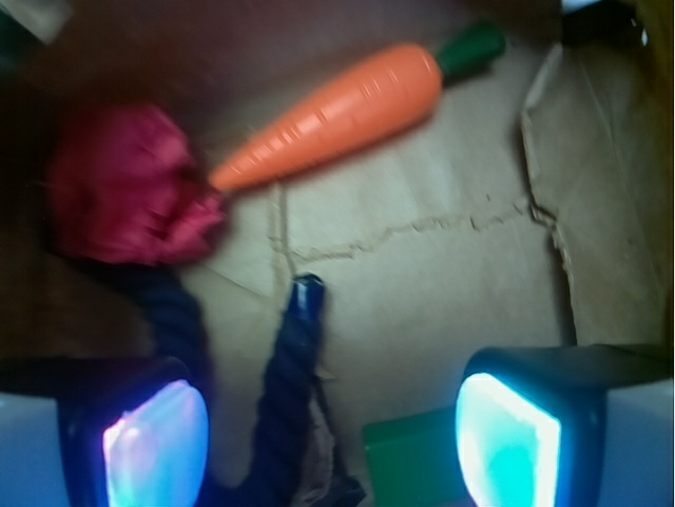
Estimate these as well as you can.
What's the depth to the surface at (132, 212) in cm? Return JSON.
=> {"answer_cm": 10.8}
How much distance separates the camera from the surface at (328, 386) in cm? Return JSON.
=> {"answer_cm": 14.0}
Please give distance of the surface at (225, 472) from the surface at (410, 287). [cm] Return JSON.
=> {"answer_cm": 10.7}
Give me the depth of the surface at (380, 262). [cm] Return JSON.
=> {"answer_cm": 14.3}
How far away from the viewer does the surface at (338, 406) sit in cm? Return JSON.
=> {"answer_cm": 13.9}
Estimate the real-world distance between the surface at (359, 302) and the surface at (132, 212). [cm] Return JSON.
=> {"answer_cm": 8.9}
